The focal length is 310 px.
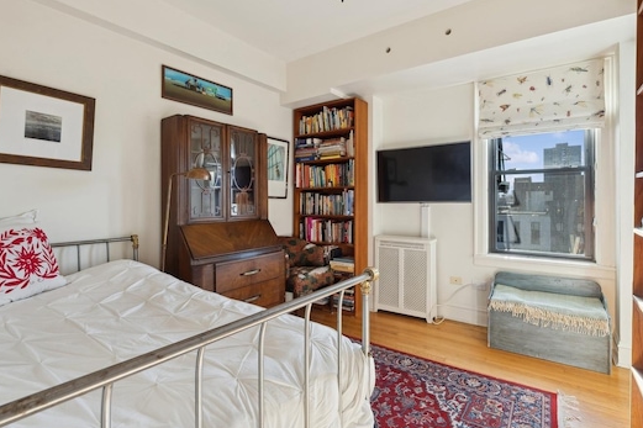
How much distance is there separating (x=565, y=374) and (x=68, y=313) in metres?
2.98

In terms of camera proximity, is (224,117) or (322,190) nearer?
(224,117)

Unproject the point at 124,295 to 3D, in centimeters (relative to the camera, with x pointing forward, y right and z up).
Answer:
(177, -104, -43)

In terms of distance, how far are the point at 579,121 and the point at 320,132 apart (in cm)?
248

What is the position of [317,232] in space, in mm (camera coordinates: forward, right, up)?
(3675, -16, -211)

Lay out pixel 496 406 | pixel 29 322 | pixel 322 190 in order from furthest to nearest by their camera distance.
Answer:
1. pixel 322 190
2. pixel 496 406
3. pixel 29 322

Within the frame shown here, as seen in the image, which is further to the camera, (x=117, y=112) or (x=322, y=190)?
(x=322, y=190)

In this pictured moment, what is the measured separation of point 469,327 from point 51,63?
385cm

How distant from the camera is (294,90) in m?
3.40

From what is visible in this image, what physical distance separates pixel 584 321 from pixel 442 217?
4.62 ft

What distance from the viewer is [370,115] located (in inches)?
131

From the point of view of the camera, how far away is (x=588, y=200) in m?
2.45

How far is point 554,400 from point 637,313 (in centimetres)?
85

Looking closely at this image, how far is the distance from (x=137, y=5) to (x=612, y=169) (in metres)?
3.85

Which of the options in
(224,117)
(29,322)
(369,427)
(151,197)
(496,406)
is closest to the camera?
(369,427)

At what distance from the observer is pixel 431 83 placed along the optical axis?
2.88 meters

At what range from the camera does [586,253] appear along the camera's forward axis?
8.12 feet

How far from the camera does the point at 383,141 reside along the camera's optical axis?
345 cm

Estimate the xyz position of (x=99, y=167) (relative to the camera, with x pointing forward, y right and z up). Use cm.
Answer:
(234, -157, 34)

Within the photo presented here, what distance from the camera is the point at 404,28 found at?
2.54 metres

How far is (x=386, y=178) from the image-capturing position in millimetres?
3313

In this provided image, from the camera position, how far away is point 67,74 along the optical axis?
7.11 feet
